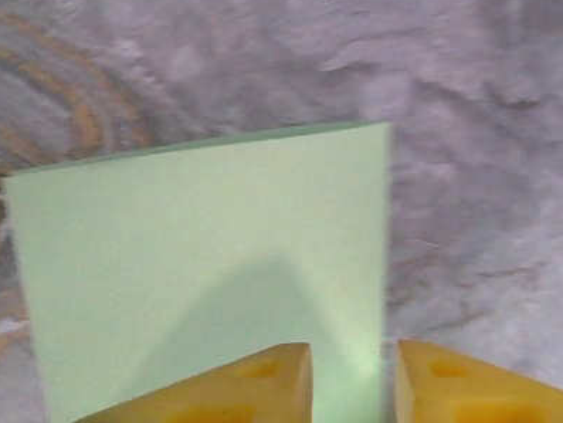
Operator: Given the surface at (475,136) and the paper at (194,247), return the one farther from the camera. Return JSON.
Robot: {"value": "surface at (475,136)"}
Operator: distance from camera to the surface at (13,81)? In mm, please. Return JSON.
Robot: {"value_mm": 116}
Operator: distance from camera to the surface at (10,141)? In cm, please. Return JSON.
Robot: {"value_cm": 11.8}
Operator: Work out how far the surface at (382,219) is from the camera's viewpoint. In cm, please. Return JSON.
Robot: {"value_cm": 18.2}
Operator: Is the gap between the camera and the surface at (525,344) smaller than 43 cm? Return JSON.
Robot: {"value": true}
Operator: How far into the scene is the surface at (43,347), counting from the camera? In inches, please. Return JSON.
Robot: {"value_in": 5.1}
